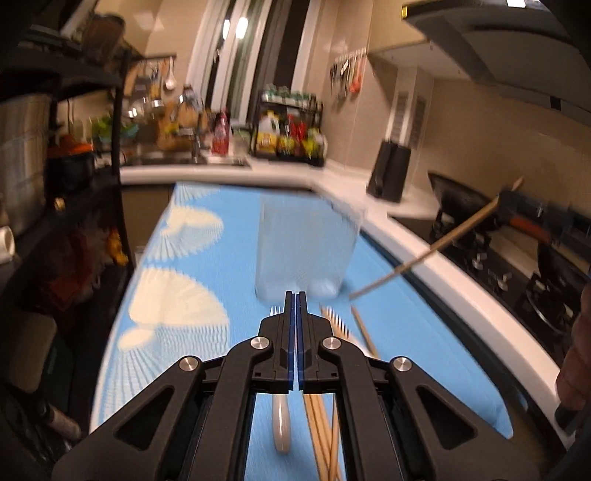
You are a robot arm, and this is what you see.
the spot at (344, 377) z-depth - 6.1cm.
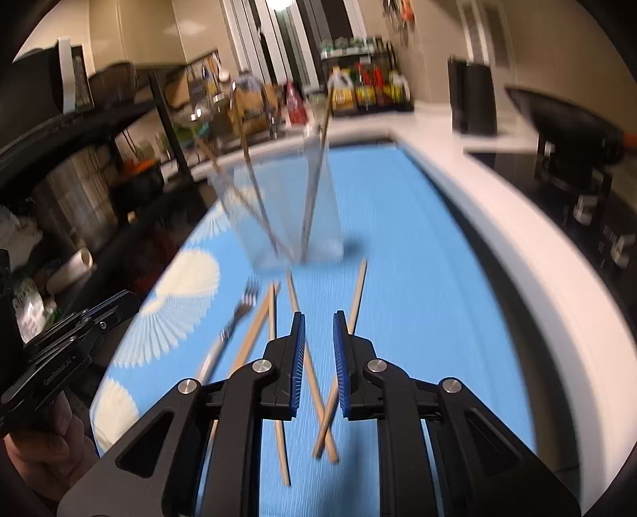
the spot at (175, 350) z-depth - 27.0cm.
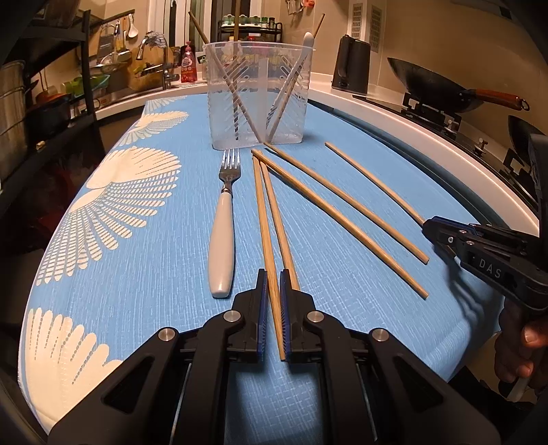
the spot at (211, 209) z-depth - 18.1cm.
